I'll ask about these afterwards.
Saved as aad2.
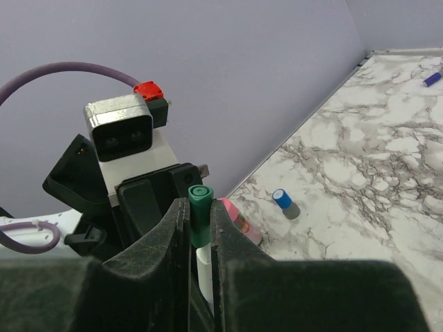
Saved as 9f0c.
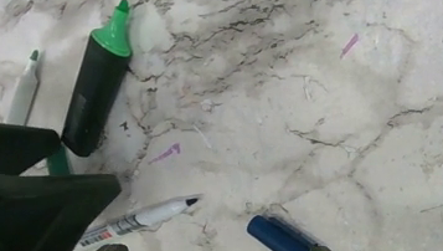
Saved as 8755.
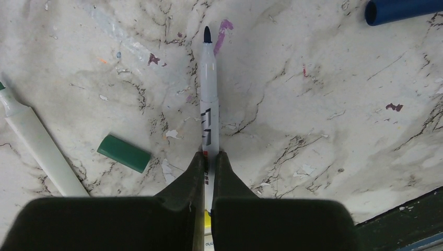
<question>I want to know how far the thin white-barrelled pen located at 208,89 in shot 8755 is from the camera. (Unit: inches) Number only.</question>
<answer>4.7</answer>
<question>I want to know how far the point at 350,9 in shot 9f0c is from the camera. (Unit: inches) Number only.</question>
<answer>9.4</answer>
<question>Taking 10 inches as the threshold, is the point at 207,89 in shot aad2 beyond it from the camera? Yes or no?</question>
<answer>Yes.</answer>
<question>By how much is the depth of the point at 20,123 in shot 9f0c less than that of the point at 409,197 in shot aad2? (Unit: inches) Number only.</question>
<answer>4.8</answer>
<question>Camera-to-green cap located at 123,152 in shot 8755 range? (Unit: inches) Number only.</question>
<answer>5.5</answer>
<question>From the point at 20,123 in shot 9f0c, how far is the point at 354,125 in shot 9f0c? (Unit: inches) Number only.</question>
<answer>9.3</answer>
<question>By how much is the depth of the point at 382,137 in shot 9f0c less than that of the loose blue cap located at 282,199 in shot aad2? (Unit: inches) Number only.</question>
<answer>13.3</answer>
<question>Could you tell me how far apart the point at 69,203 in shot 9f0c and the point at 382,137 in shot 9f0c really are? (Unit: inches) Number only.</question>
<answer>6.3</answer>
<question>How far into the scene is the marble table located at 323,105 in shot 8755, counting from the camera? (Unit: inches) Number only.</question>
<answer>5.1</answer>
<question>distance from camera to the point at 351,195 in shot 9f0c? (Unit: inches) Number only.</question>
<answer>9.7</answer>
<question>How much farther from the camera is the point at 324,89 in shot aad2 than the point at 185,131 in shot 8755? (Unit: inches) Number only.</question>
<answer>28.2</answer>
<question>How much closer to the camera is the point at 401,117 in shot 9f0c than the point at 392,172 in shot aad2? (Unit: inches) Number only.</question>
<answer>12.3</answer>
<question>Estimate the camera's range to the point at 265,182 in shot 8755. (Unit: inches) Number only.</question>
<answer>6.6</answer>
